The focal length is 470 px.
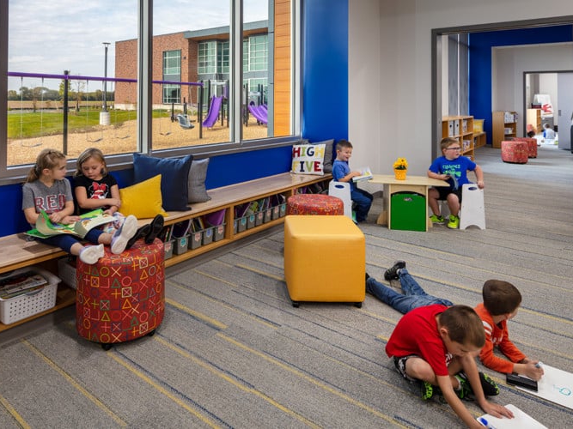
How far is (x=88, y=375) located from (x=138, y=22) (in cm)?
295

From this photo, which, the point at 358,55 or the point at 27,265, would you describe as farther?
the point at 358,55

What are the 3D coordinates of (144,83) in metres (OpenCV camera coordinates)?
(-1.23, -1.13, 3.98)

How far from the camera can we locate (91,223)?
2.79 metres

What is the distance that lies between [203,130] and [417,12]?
131 inches

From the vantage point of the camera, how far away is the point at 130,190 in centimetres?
337

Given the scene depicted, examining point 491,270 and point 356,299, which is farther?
point 491,270

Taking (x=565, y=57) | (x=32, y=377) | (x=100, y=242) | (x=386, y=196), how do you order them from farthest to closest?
(x=565, y=57)
(x=386, y=196)
(x=100, y=242)
(x=32, y=377)

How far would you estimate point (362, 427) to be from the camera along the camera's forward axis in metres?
1.95

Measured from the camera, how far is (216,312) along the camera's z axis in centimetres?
299

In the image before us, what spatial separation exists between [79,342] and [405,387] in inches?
68.9

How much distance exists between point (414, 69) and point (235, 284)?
14.4 feet

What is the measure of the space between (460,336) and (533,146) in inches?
459

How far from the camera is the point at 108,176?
3.29m

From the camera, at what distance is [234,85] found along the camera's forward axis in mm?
5174

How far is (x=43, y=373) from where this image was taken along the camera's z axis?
2247mm

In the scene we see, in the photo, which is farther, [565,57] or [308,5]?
[565,57]

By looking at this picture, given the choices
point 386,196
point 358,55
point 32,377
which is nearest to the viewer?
point 32,377

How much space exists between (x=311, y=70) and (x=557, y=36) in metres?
9.06

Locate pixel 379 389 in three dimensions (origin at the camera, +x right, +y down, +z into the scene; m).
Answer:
(0.43, 0.82, 2.22)

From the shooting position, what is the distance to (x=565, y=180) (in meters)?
8.60

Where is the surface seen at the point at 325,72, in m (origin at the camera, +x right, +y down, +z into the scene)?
(0.48, -1.82, 6.07)

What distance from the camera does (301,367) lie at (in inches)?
94.0
